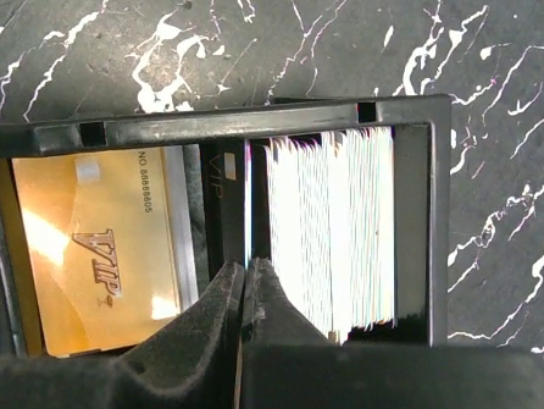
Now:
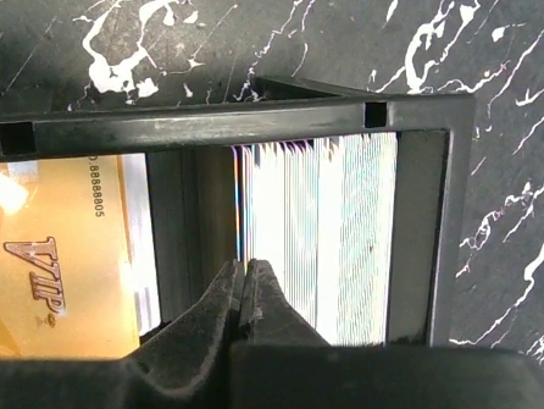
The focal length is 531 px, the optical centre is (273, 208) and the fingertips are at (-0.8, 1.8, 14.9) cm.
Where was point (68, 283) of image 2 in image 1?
[123, 269]
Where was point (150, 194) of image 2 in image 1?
[188, 194]
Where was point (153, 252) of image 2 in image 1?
[191, 243]
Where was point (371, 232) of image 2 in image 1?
[375, 219]
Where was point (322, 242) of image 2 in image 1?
[333, 229]
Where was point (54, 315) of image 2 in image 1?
[111, 296]
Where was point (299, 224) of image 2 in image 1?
[313, 213]
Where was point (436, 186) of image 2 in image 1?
[424, 174]
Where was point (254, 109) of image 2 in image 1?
[268, 109]
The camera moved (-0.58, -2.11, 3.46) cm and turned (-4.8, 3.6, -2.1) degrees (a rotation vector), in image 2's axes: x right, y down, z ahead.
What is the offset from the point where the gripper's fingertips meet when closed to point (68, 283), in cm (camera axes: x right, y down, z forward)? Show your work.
Match in image 1: (123, 269)
Lens distortion: small
With the camera's turn undone = (123, 269) rotated by (4.8, -3.6, 2.1) degrees = (86, 219)
Parallax in y = 219 - 283 = -64 px
Pixels from centre = 219 - 208 = 11 px
Depth = (focal length * move down - pixels from centre * move ahead) / parallax = (531 * (-2.11) - 11 * 3.46) / (-64) = (-1120.41 - 38.06) / (-64) = -1158.47 / (-64) = 18.1 cm
Right of the camera = (x - centre x) * depth / focal length = (68 - 273) * 18.1 / 531 = -7.0 cm
Down from the camera = (y - centre y) * depth / focal length = (283 - 208) * 18.1 / 531 = 2.6 cm
From the fingertips = (right, down, depth) - fingertips = (-7.0, 2.6, 18.1) - (-0.8, 1.8, 14.9) = (-6.2, 0.8, 3.2) cm
Between the fingers? no
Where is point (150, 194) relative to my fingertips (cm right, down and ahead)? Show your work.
Match in image 1: (188, 194)
Lens distortion: small
With the camera's turn undone = (188, 194) rotated by (4.8, -3.6, 2.1) degrees = (154, 145)
Parallax in y = 145 - 194 = -49 px
Pixels from centre = 145 - 208 = -63 px
Depth = (focal length * move down - pixels from centre * move ahead) / parallax = (531 * (-2.11) - (-63) * 3.46) / (-49) = (-1120.41 - (-217.98)) / (-49) = -902.43 / (-49) = 18.4 cm
Right of the camera = (x - centre x) * depth / focal length = (150 - 273) * 18.4 / 531 = -4.3 cm
Down from the camera = (y - centre y) * depth / focal length = (194 - 208) * 18.4 / 531 = -0.5 cm
From the fingertips = (right, down, depth) - fingertips = (-4.3, -0.5, 18.4) - (-0.8, 1.8, 14.9) = (-3.5, -2.3, 3.5) cm
Between the fingers? no
